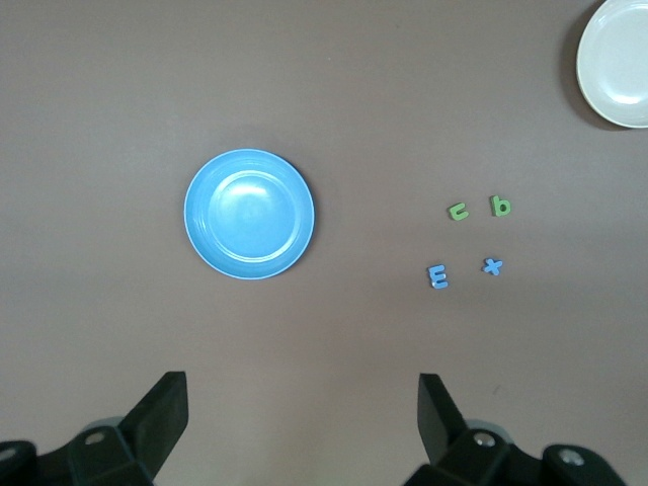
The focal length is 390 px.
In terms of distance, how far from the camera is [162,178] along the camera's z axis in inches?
24.26

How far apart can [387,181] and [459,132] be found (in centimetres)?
13.2

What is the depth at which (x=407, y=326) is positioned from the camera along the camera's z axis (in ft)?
2.119

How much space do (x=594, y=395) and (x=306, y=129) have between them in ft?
2.148

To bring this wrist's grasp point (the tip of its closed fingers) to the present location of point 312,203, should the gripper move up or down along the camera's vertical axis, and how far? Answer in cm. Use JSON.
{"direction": "up", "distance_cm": 12.9}

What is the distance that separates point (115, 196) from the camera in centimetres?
62.1

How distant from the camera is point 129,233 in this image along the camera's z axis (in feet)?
2.067

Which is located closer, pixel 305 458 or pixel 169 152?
pixel 169 152

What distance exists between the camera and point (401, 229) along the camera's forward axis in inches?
24.49

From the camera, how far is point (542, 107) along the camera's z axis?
592mm

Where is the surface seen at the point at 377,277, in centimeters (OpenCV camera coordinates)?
(8.0, 4.9, 63.4)

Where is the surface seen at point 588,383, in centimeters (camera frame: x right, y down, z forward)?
(44.3, 23.0, 65.8)

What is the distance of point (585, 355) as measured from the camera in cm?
65.1

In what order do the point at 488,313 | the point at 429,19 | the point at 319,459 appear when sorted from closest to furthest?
the point at 429,19 → the point at 488,313 → the point at 319,459

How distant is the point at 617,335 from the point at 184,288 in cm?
71.9

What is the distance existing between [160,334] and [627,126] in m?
0.796

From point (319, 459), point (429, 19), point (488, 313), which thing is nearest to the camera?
point (429, 19)

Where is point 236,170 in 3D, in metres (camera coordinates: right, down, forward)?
(-0.140, -0.118, 0.605)

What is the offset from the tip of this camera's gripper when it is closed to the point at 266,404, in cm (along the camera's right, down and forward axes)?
(-9.3, 20.7, 50.6)

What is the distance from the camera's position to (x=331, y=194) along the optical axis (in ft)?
2.020

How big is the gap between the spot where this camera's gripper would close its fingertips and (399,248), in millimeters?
483

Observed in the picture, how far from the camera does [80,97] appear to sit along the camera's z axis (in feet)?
1.966

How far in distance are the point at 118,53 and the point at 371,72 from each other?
0.383 metres

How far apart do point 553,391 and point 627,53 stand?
53.9cm

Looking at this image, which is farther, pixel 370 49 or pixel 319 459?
pixel 319 459

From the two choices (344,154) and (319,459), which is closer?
(344,154)

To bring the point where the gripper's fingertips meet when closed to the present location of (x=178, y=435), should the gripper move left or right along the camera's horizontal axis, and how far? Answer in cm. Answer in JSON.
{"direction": "left", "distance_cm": 4.3}
